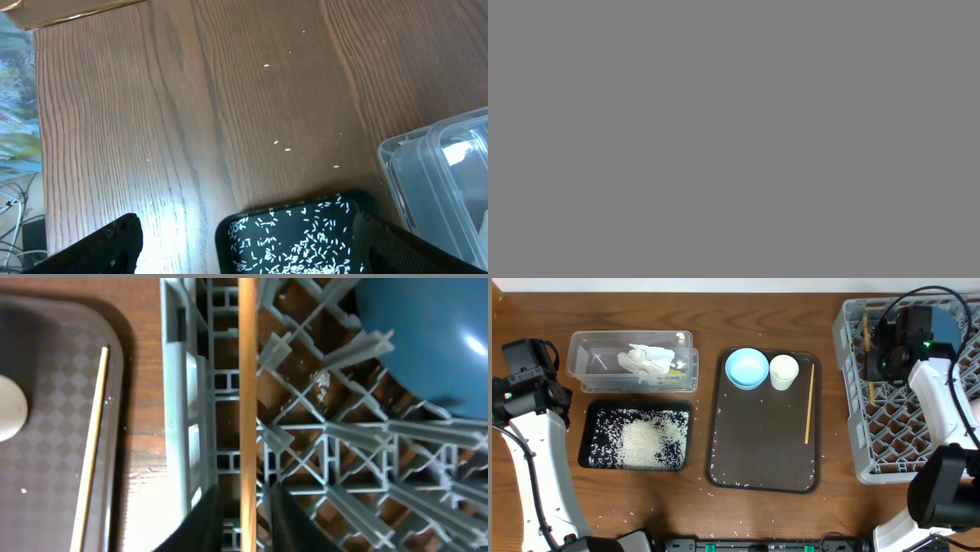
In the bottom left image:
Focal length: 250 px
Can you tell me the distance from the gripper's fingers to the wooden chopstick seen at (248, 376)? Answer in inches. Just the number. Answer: 1.9
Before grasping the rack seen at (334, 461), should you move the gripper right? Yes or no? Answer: yes
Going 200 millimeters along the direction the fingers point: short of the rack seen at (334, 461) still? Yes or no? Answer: no
